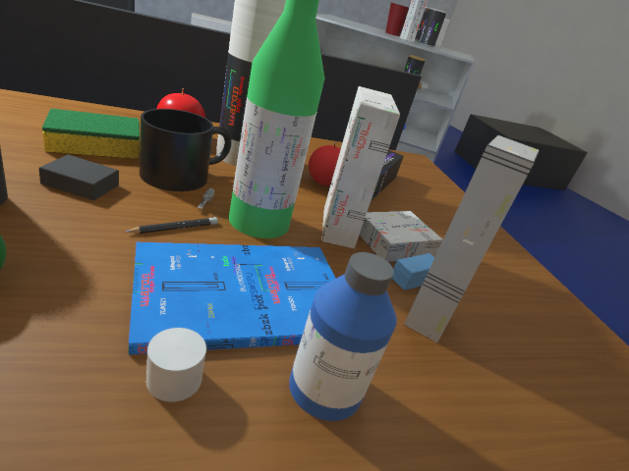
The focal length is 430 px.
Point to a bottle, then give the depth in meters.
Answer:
(344, 340), 0.275 meters

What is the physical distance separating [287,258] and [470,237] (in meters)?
0.191

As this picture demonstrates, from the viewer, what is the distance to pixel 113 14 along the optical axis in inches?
31.70

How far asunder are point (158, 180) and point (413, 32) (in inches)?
52.87

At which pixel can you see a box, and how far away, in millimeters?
(79, 177), 481 millimeters

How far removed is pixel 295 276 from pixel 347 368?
0.164 meters

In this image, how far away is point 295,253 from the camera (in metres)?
0.472

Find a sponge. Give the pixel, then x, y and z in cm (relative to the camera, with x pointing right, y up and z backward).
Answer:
[91,134], at (-29.3, 13.3, -56.0)

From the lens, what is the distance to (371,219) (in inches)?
21.57

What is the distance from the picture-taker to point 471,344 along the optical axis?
428mm

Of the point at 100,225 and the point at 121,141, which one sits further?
the point at 121,141

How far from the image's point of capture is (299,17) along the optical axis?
0.401m

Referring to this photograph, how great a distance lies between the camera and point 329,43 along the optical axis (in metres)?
1.835

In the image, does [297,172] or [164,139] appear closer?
[297,172]

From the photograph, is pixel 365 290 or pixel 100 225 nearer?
pixel 365 290

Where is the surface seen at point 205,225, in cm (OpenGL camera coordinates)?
(-12.7, 1.2, -49.7)

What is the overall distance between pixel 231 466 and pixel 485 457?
0.189m

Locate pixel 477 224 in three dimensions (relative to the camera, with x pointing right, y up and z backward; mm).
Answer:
(137, 9, -357)

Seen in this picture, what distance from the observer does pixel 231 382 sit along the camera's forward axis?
32.4cm

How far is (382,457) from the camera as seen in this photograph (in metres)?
0.301
